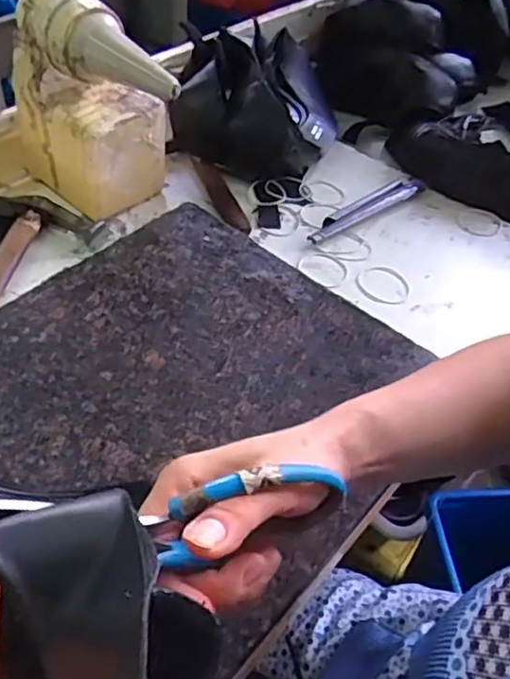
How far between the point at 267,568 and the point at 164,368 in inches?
10.37

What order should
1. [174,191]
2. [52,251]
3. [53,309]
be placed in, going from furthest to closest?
[174,191] → [52,251] → [53,309]

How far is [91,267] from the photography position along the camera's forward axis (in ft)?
1.998

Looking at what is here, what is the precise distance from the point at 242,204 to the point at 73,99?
215 millimetres

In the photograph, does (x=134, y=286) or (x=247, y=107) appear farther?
(x=247, y=107)

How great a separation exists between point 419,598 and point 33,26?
0.658 metres

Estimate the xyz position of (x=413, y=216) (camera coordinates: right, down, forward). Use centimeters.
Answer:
(19.2, -15.0, 76.4)

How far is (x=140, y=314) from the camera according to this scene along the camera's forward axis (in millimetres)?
576

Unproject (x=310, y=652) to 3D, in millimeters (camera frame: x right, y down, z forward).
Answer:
(53, 295, 587)

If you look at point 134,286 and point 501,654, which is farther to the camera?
point 134,286

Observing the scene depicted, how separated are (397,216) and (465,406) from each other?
420mm

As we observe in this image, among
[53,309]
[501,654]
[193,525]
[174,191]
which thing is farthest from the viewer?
[174,191]

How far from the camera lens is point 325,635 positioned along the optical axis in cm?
59.3

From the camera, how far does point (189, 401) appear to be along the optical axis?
51.2 cm

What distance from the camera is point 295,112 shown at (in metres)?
0.822

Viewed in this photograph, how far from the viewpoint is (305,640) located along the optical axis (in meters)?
0.598

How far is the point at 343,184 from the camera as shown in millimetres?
795

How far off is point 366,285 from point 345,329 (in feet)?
0.343

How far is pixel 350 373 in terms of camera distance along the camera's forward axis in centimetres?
54.8

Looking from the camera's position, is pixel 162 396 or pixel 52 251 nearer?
pixel 162 396

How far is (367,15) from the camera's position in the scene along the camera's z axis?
95.9 centimetres

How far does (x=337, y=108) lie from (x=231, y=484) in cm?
82.4

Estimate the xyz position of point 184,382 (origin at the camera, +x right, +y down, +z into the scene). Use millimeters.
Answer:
(-58, 36, 525)
